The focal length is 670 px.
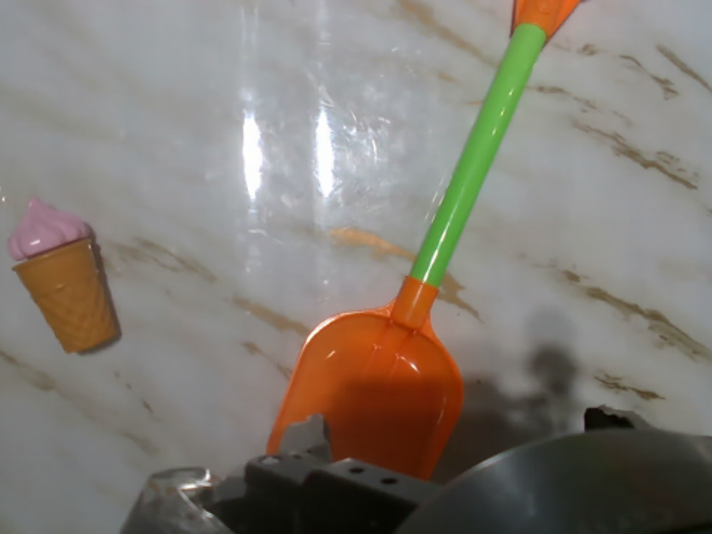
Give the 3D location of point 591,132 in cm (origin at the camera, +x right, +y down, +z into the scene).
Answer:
(14.8, -8.5, 43.1)

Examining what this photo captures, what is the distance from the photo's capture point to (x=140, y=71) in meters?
0.421

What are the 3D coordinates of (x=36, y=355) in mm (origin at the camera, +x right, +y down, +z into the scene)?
(-203, 56, 422)

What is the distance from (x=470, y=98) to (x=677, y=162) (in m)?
0.136

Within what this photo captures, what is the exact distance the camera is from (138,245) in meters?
0.423

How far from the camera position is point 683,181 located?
43.3cm

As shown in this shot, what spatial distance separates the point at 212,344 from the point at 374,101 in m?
0.186

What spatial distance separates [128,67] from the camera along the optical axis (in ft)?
1.381

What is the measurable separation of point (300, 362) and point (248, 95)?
0.172 m

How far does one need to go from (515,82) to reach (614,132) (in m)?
0.076

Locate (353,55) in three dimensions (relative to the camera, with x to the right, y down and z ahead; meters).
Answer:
(-0.001, -0.133, 0.426)

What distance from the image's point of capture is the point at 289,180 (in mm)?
426

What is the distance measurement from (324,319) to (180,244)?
0.340ft

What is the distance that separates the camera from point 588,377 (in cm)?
43.4

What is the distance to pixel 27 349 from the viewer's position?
42.2 cm

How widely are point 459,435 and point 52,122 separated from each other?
32.6 centimetres

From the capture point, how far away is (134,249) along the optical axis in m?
0.423

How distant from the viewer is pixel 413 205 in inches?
16.88
